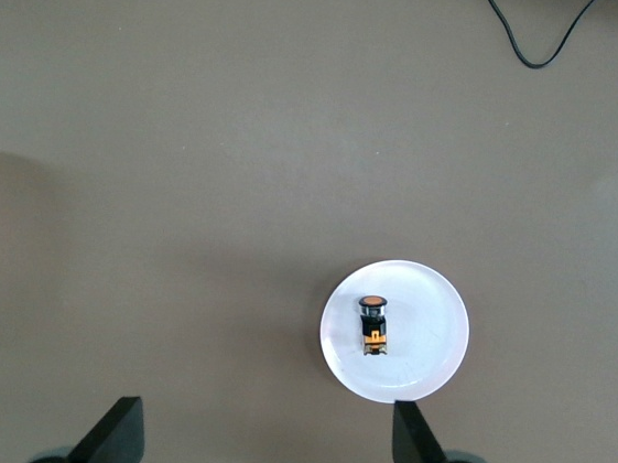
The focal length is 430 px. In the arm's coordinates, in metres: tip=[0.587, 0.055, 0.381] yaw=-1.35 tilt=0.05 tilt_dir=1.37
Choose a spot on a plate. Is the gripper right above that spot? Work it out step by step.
Plate: pixel (425, 311)
Where the gripper would land: (302, 273)
Gap right in the picture ≈ 0.156 m
Gap up in the picture ≈ -0.050 m
Picture right, in the arm's axes = (cos(yaw), sin(yaw)) = (cos(-1.35), sin(-1.35)) = (0.219, -0.976)
Picture up, in the arm's axes = (-sin(yaw), cos(yaw)) = (0.976, 0.219)
Move = gap right × picture right + gap up × picture up = 0.156 × (0.219, -0.976) + (-0.050) × (0.976, 0.219) = (-0.015, -0.163) m
Target = tip + move = (0.587, 0.055) + (-0.015, -0.163) = (0.572, -0.108) m
Length of the move = √((-0.015)² + (-0.163)²) = 0.164 m
Lined up (within 0.02 m)? 0.164 ≥ 0.02, so no
